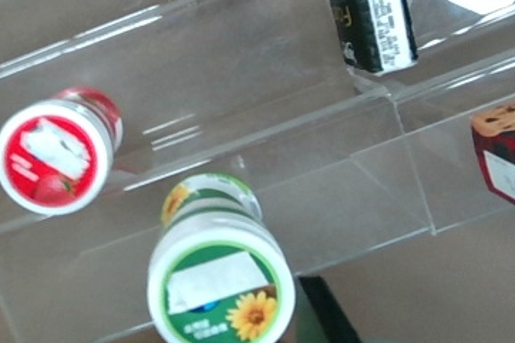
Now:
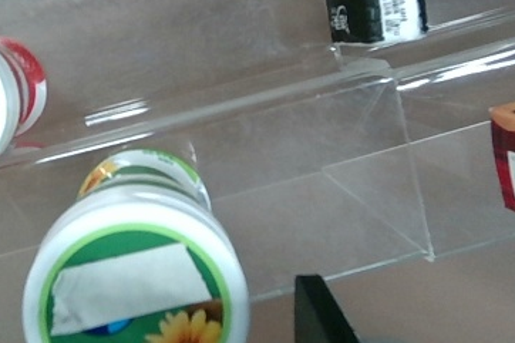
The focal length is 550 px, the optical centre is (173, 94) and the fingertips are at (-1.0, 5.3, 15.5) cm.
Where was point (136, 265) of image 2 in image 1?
[218, 267]
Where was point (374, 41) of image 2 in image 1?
[376, 72]
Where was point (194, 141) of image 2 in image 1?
[242, 155]
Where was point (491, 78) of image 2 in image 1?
[474, 86]
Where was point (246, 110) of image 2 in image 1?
[280, 135]
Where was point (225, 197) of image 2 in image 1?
[270, 200]
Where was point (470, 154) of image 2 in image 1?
[458, 151]
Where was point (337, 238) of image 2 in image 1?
[359, 224]
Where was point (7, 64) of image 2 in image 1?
[100, 120]
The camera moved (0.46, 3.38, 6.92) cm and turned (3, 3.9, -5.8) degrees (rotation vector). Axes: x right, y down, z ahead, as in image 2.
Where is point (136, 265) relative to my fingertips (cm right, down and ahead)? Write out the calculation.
Match in image 1: (218, 267)
Lens distortion: small
Without the rotation = (218, 267) rotated by (-3, -3.9, 5.8) degrees = (162, 301)
Shift in y = 301 - 265 = 36 px
Pixels from centre = 301 - 94 = 207 px
Depth = (focal length · move down - pixels from centre · move ahead) / shift = (550 · 3.38 - 207 · 6.92) / 36 = (1859 - 1432.44) / 36 = 426.56 / 36 = 11.8 cm
Right of the camera = (x - centre x) · depth / focal length = (136 - 173) · 11.8 / 550 = -0.8 cm
Down from the camera = (y - centre y) · depth / focal length = (265 - 94) · 11.8 / 550 = 3.7 cm
From the fingertips = (right, down, depth) - fingertips = (-0.8, 3.7, 11.8) - (-1.0, 5.3, 15.5) = (0.2, -1.6, -3.7) cm
Would the fingertips close on that exact spot? no
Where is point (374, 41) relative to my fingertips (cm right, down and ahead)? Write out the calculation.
Match in image 1: (376, 72)
Lens distortion: small
Without the rotation = (376, 72) rotated by (-3, -3.9, 5.8) degrees = (334, 119)
Shift in y = 119 - 41 = 78 px
Pixels from centre = 119 - 94 = 25 px
Depth = (focal length · move down - pixels from centre · move ahead) / shift = (550 · 3.38 - 25 · 6.92) / 78 = (1859 - 173) / 78 = 1686 / 78 = 21.6 cm
Right of the camera = (x - centre x) · depth / focal length = (374 - 173) · 21.6 / 550 = 7.9 cm
Down from the camera = (y - centre y) · depth / focal length = (41 - 94) · 21.6 / 550 = -2.1 cm
From the fingertips = (right, down, depth) - fingertips = (7.9, -2.1, 21.6) - (-1.0, 5.3, 15.5) = (8.9, -7.4, 6.1) cm
Would the fingertips close on that exact spot? no
